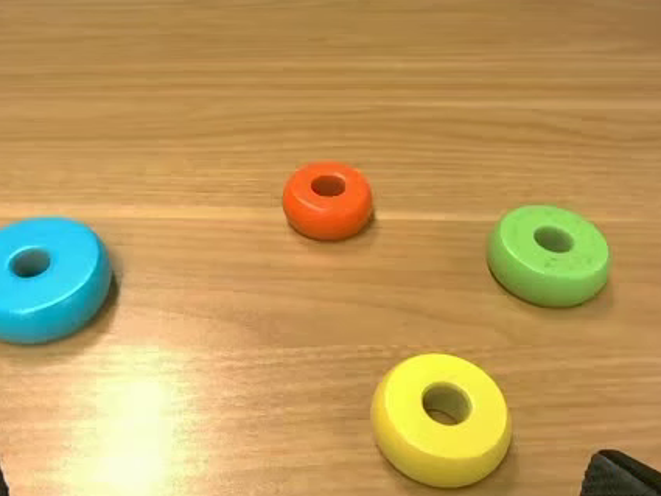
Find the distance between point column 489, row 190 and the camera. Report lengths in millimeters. 332 mm.
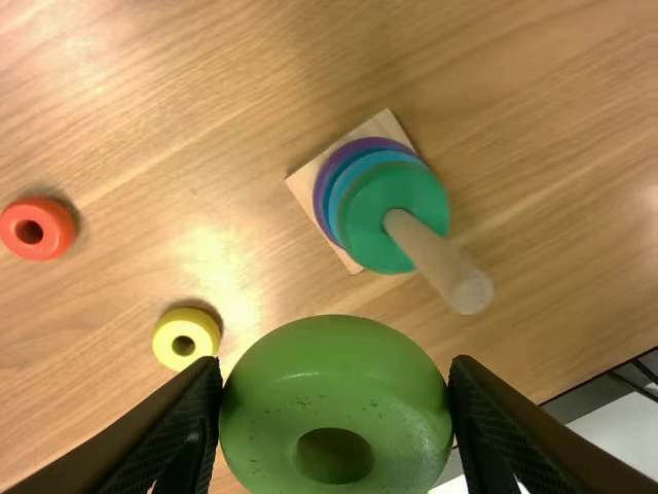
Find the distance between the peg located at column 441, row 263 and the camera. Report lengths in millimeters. 136 mm.
